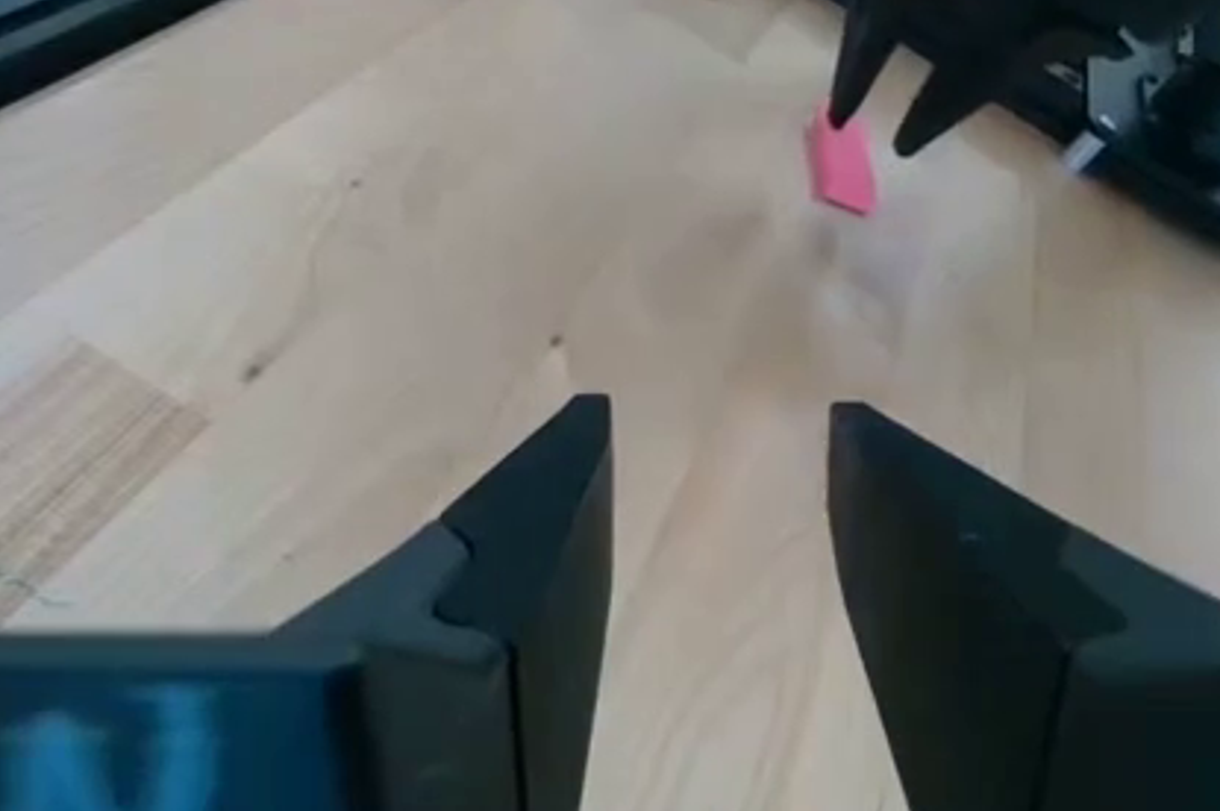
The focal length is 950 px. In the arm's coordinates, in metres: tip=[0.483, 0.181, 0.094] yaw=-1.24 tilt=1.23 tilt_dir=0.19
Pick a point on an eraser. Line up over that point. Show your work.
Eraser: at (845, 166)
Spot straight below the gripper: (478, 776)
Error right in the image ≈ 0.111 m
Error up in the image ≈ 0.238 m
Image right, in the arm's axes = (cos(yaw), sin(yaw)) = (cos(-1.24), sin(-1.24)) = (0.325, -0.946)
Image up, in the arm's axes = (-sin(yaw), cos(yaw)) = (0.946, 0.325)
Move = error right × image right + error up × image up = 0.111 × (0.325, -0.946) + 0.238 × (0.946, 0.325) = (0.261, -0.028) m
Goal = tip + move = (0.483, 0.181) + (0.261, -0.028) = (0.744, 0.153) m
Distance to move = √(0.261² + (-0.028)²) = 0.262 m
Already lined up (within 0.02 m)? 0.262 ≥ 0.02, so no
